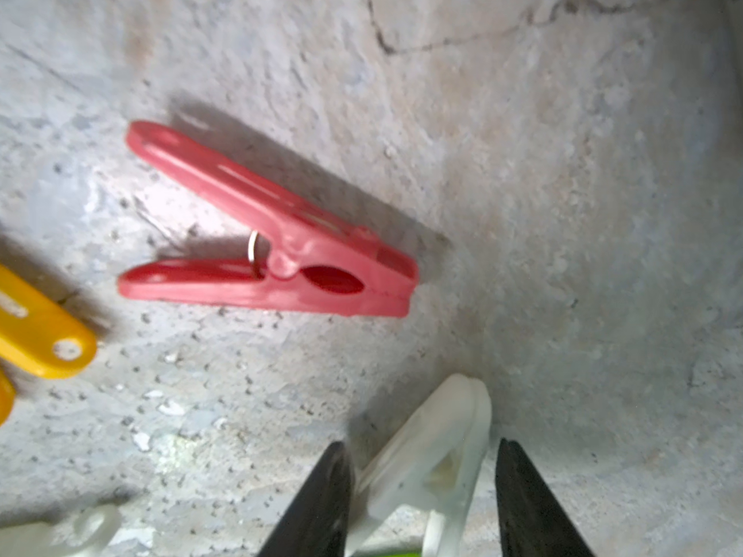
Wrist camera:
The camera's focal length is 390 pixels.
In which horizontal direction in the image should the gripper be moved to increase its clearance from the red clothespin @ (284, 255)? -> Right
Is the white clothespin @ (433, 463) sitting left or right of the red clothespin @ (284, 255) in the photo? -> Right
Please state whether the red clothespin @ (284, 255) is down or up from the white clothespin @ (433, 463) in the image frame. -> Up
